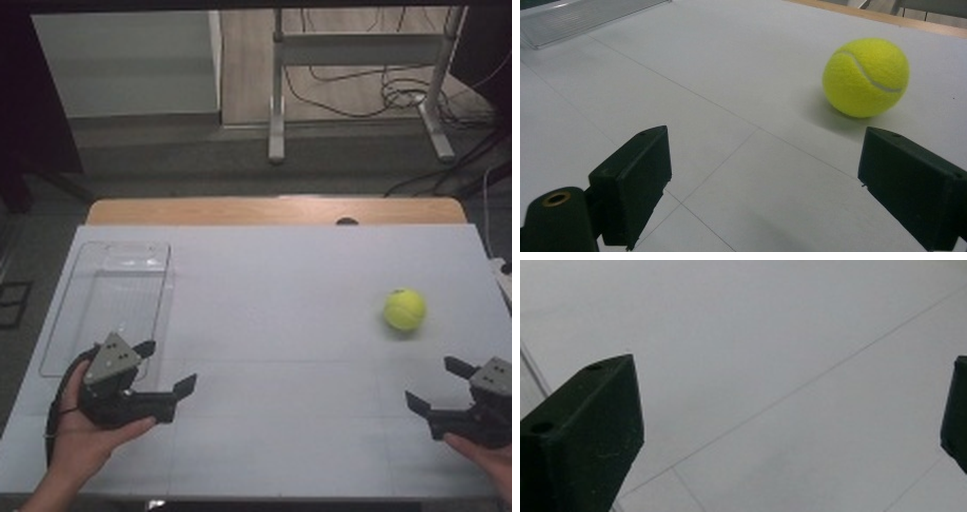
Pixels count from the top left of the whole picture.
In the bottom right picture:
Distance of the spot at pixel x=657, y=321 from the lens?
292 mm

Can you tell if the spot at pixel x=729, y=394 is more than 400 mm away from the camera?
No

I need the actual distance from the spot at pixel x=729, y=394 to the spot at pixel x=731, y=285, not the on-screen one.
117 mm

I'm trying to figure out how much farther back the spot at pixel x=731, y=285 is than the spot at pixel x=895, y=462. Any idea?
106 mm

Estimate depth: the spot at pixel x=632, y=278.
325 mm

